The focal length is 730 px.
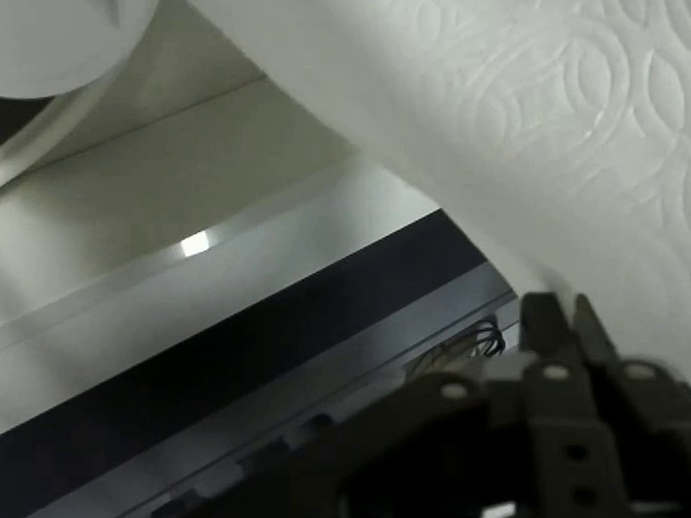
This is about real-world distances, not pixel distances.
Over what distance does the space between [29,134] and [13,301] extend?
0.327 feet

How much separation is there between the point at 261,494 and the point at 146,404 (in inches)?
22.97

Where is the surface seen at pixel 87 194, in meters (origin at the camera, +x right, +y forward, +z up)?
(-0.165, 0.490, 0.042)

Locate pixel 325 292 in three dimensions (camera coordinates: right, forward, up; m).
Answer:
(-0.017, 0.660, -0.030)

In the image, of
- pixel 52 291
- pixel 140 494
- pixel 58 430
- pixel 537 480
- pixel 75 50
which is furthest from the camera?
pixel 140 494

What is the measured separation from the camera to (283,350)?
0.688 m

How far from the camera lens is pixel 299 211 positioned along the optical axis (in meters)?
0.512

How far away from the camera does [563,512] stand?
0.083 metres

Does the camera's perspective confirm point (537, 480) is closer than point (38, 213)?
Yes

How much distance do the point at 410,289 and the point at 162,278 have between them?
0.991ft

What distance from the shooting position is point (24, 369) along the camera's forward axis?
1.616 ft

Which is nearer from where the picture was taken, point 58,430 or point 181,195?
point 181,195

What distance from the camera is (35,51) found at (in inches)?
11.00

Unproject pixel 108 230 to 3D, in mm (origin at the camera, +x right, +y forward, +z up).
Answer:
(-148, 478, 18)

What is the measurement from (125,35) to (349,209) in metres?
0.270

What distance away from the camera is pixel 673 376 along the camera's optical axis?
0.124 m

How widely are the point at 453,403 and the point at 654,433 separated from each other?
3.1 cm

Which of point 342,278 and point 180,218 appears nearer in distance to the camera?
point 180,218

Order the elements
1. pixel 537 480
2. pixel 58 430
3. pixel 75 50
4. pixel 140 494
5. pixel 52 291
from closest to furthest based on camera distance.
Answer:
pixel 537 480, pixel 75 50, pixel 52 291, pixel 58 430, pixel 140 494

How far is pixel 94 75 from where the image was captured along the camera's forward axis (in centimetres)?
29.8

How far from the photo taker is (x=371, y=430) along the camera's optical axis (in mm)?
109

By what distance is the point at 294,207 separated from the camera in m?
0.506

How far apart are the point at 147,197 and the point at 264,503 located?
41.8 centimetres
